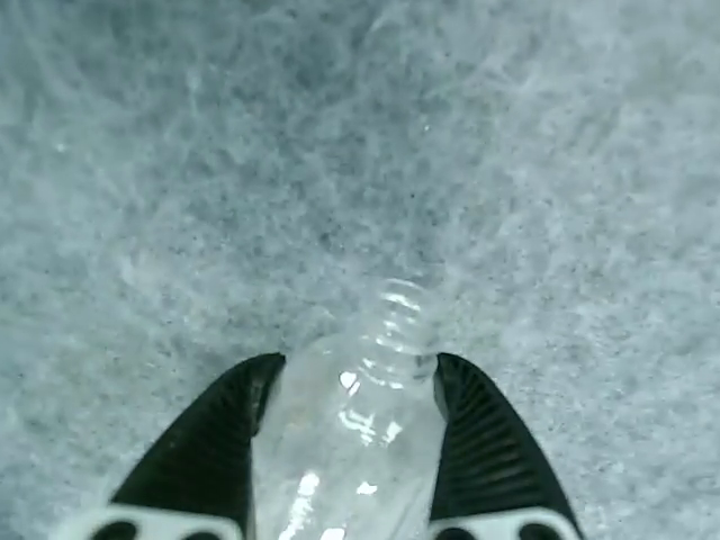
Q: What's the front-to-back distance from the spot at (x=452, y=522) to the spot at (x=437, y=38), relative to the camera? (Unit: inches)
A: About 1.6 inches
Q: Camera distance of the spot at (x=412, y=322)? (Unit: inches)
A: About 5.5 inches
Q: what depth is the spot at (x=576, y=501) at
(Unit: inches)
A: About 6.7 inches
